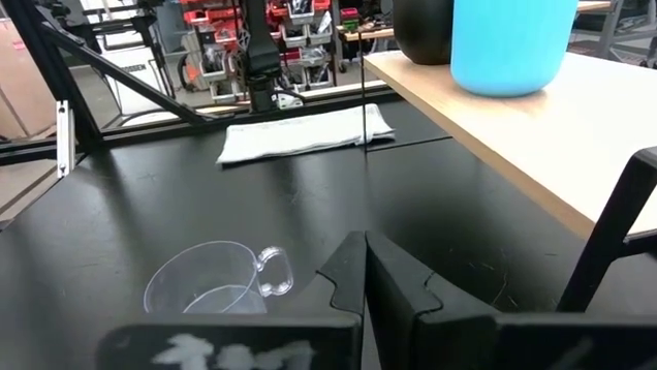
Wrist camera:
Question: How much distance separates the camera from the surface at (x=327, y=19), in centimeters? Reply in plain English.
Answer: The surface at (x=327, y=19) lies at roughly 215 cm from the camera.

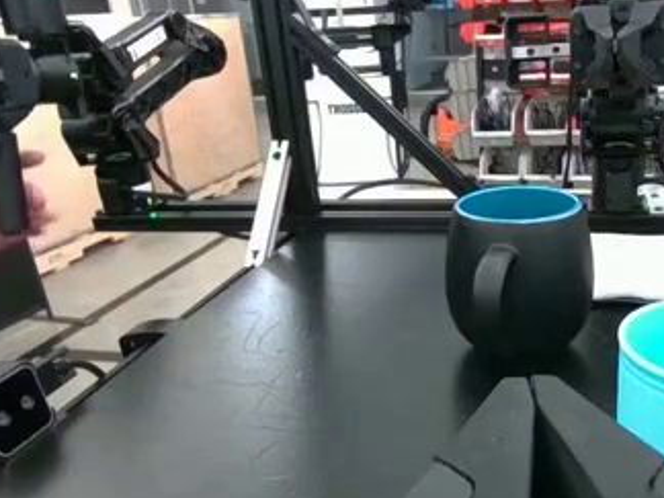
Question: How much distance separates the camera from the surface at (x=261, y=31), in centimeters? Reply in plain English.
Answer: The surface at (x=261, y=31) lies at roughly 74 cm from the camera.

